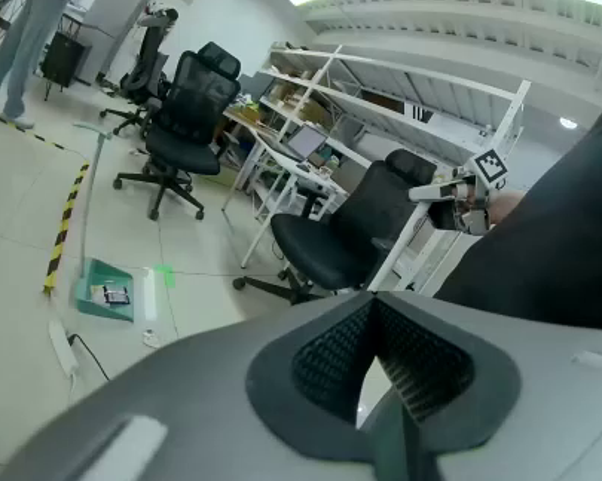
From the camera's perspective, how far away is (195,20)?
2282 mm

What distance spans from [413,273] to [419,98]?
67.88 inches

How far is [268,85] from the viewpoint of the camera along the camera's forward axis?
2.161 metres

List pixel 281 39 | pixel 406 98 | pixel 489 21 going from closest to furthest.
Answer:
pixel 489 21
pixel 406 98
pixel 281 39

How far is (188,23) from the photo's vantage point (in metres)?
2.272

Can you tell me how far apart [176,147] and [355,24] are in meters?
3.437

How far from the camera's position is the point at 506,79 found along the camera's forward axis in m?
1.144

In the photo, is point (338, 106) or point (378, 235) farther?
point (338, 106)

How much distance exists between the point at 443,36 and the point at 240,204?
3036 millimetres

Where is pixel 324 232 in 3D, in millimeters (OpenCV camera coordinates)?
(139, -47, 1353)

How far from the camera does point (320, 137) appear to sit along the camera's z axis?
5.145ft

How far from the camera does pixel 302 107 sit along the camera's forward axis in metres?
2.281

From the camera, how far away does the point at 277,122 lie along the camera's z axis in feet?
9.539

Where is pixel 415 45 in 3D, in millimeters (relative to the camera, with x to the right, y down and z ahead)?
(1261, -2349, 1784)

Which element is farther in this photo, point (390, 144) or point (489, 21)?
point (390, 144)

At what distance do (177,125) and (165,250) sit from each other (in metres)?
0.930

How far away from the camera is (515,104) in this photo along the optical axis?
712 mm

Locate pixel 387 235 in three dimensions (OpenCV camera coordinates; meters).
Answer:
(0.488, -0.018, 1.231)

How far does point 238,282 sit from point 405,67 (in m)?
1.974

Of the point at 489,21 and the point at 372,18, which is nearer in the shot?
the point at 489,21

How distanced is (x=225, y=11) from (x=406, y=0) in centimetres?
269.1

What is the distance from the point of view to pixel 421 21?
1570 mm

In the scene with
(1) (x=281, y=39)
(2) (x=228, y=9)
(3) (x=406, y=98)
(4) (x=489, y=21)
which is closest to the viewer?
(4) (x=489, y=21)
